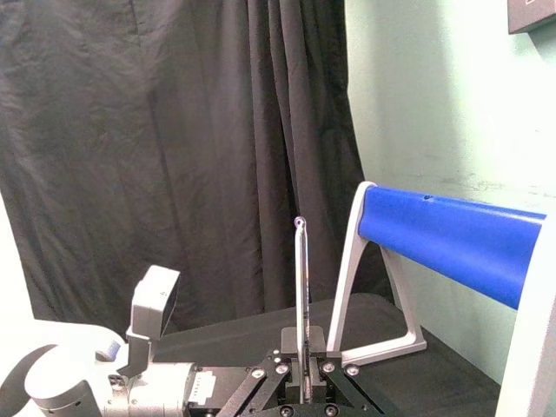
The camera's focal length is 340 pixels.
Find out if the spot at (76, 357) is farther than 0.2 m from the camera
Yes.
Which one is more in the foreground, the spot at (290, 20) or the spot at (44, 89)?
The spot at (290, 20).
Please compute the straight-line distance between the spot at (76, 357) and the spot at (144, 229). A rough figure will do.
0.96 m.
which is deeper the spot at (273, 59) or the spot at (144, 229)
The spot at (144, 229).
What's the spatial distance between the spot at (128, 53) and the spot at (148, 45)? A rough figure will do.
0.08 m.
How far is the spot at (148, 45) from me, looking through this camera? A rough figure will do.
1.12 m.
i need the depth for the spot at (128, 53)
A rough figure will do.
1.14 m.
